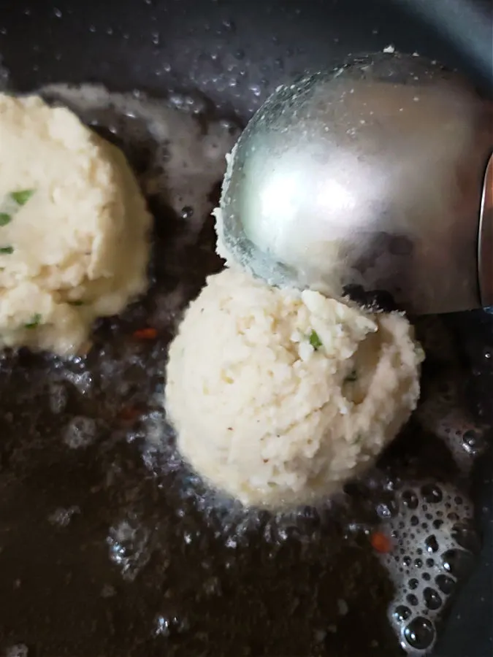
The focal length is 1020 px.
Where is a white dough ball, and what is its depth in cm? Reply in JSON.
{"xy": [285, 389], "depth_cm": 21.2}
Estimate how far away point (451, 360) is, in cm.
24.8
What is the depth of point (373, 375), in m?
0.218
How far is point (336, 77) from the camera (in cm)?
19.7
